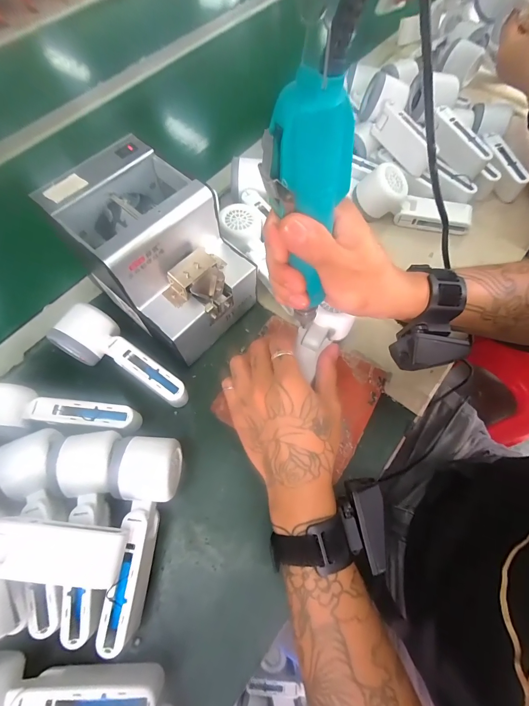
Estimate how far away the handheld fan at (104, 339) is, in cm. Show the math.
Edges: (62, 317), (188, 401)
Actual size ≈ 16.9 cm
Apparent size = √((188 − 62)² + (401 − 317)²) = 151 px
Focal length ≈ 320 px
Distance from the camera = focal length × actual size / apparent size = 320 × 16.9 / 151 = 35.8 cm
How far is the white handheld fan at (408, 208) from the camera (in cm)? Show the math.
Edges: (363, 177), (465, 233)
Actual size ≈ 16.4 cm
Apparent size = √((465 − 363)² + (233 − 177)²) = 116 px
Distance from the camera = focal length × actual size / apparent size = 320 × 16.4 / 116 = 45.2 cm
